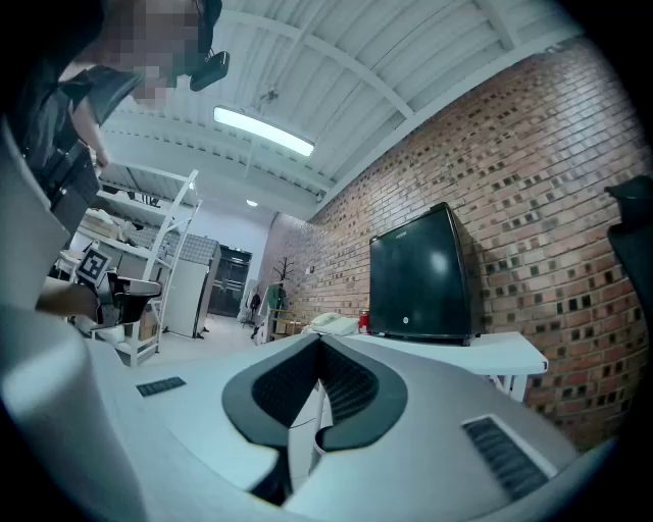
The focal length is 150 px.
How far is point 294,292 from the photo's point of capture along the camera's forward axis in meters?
2.538

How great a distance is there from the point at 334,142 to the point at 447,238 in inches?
80.81

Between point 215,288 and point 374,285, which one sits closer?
point 374,285

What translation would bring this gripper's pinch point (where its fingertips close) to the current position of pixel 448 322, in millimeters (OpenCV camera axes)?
(382, 138, 272)

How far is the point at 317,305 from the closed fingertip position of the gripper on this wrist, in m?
1.788

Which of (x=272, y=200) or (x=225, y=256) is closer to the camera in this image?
(x=272, y=200)

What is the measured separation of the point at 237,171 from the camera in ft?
6.837

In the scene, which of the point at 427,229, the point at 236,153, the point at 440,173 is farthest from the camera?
the point at 236,153

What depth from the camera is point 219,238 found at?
178.99 inches

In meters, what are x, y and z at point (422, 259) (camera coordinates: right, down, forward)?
(0.357, -0.003, 0.512)

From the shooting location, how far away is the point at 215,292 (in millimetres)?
4829

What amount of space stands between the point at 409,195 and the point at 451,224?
0.786 m

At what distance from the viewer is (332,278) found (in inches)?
67.66

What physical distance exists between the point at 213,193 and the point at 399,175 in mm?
5647

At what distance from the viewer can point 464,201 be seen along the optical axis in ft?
2.317

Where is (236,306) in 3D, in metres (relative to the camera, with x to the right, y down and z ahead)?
(-3.317, 1.713, 5.132)

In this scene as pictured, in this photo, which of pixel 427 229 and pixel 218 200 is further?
pixel 218 200

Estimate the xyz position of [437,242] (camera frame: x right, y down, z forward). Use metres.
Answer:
(0.395, -0.064, 0.475)

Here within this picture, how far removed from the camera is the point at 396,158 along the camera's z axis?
1.274m

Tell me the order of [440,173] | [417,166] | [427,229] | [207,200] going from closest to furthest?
1. [427,229]
2. [440,173]
3. [417,166]
4. [207,200]

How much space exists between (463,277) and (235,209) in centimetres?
604.1

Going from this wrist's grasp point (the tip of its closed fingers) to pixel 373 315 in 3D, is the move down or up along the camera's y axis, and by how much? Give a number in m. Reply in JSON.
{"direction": "down", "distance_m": 0.195}

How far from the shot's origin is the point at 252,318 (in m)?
4.772

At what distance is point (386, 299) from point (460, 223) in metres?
0.666

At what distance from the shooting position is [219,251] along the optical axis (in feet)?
9.600

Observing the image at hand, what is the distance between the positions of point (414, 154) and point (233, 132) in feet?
7.603

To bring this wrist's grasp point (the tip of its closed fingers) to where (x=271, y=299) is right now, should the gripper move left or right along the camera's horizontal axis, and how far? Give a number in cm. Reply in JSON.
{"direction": "left", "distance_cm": 88.5}
